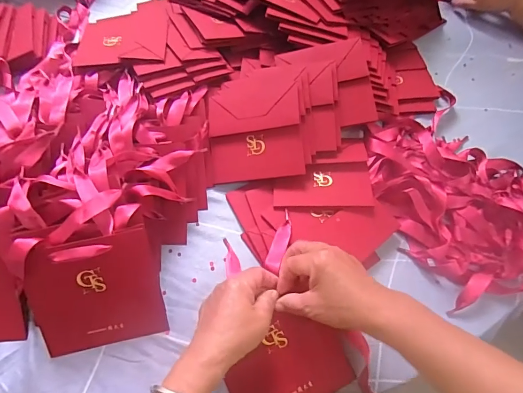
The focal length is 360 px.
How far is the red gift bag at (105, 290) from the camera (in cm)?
41.7
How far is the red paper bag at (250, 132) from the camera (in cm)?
54.1
